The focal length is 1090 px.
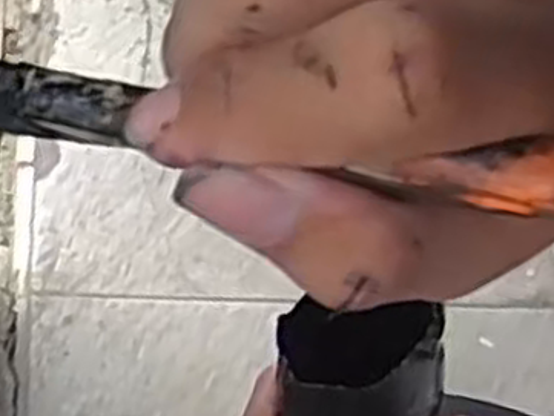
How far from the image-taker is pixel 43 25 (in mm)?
1377

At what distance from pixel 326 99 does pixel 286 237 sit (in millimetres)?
33

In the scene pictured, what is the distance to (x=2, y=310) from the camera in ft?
3.511

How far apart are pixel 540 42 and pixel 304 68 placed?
0.034 m

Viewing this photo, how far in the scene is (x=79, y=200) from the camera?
118.3 centimetres

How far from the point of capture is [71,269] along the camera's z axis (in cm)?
112.6

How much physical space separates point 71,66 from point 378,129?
1.231 m

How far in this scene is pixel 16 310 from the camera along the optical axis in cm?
107.6

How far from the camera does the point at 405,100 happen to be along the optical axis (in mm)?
139

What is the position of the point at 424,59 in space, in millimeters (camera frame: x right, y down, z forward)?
(18, -19, 138)

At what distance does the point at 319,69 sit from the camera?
0.145 m

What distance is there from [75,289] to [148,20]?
1.489ft

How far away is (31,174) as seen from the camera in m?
1.200

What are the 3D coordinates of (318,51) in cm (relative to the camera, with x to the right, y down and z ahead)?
(0.5, -2.1, 14.6)

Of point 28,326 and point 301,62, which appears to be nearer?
point 301,62

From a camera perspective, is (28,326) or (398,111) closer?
(398,111)

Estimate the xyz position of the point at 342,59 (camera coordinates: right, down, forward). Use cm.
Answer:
(0.9, -1.9, 14.3)

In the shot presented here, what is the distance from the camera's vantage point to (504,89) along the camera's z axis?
0.150m

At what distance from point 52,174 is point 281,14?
1.069m

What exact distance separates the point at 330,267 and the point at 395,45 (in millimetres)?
47
